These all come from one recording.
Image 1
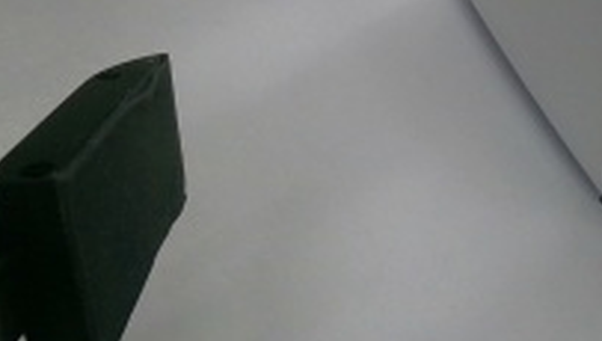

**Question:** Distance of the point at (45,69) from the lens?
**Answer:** 158 mm

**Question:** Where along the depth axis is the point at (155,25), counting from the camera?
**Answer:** 170 mm

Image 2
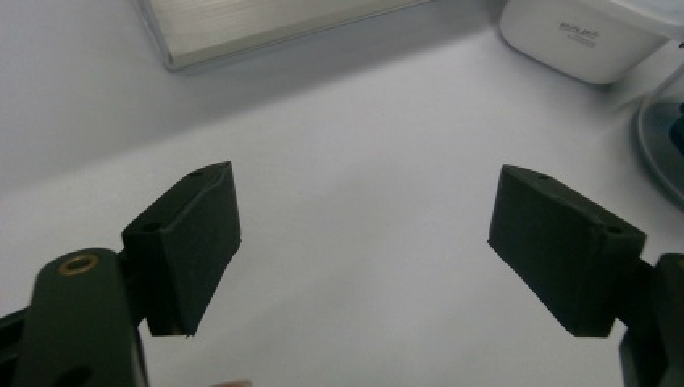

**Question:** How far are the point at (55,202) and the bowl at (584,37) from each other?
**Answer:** 339 mm

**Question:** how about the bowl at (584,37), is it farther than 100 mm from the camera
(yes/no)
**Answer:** yes

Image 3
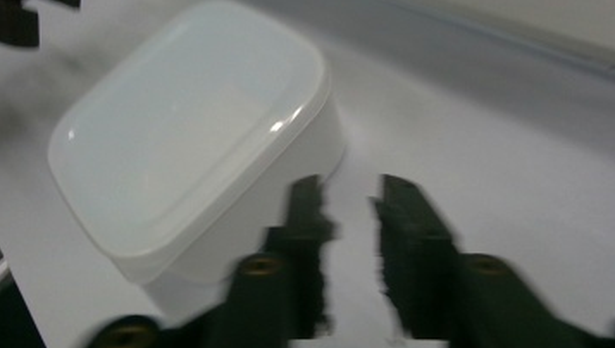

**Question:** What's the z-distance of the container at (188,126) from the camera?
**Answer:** 172 mm

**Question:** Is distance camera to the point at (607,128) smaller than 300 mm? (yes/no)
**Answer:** yes

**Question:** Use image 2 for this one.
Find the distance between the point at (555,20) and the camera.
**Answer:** 243 mm

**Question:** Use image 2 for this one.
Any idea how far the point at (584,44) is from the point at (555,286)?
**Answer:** 239 mm

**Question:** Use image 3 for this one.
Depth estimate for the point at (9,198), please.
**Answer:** 288 mm

